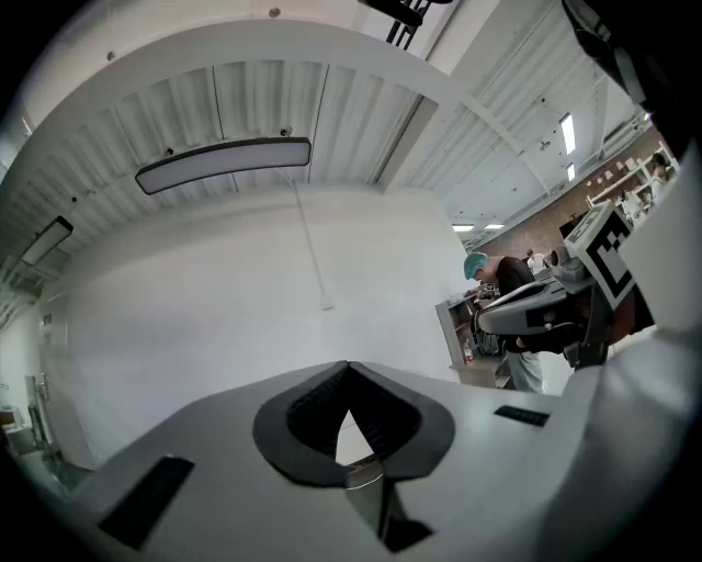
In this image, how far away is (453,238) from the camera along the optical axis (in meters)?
1.957

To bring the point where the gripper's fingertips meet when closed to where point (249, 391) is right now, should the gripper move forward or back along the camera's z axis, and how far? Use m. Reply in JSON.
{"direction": "back", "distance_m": 0.047}

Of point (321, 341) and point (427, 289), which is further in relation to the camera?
point (427, 289)

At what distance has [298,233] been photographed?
134.3cm

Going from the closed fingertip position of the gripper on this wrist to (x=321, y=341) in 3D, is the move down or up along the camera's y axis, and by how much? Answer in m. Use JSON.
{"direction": "down", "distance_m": 0.381}

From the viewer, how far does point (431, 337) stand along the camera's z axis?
4.537 ft

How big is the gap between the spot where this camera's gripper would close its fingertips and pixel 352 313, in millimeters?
1159

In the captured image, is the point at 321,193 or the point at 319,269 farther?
the point at 321,193

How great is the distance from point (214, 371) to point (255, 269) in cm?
78.6

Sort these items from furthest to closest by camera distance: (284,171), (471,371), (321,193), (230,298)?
(321,193) > (284,171) > (471,371) > (230,298)

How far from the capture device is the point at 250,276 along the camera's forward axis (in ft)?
3.682

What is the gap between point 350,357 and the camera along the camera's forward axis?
3.740 ft

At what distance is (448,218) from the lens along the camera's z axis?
207.8 cm

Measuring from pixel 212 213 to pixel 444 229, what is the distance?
2.607 meters

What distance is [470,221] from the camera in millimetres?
3603

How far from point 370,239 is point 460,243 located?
1.386m

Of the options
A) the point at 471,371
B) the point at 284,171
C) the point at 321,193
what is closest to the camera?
the point at 471,371

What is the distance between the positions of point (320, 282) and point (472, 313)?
1494mm

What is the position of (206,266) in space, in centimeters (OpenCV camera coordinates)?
(-110.4, -11.1, 104.2)

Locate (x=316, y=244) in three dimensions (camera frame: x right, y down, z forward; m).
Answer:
(-0.281, -0.305, 1.354)

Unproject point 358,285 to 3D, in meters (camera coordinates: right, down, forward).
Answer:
(0.066, 0.044, 1.339)

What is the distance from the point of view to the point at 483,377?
1.077 m

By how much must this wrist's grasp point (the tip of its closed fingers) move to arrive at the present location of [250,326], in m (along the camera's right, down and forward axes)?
(-0.690, 0.263, 0.908)

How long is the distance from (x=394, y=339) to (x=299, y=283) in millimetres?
868

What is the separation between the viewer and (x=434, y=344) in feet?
4.498

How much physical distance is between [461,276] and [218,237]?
251.8 cm
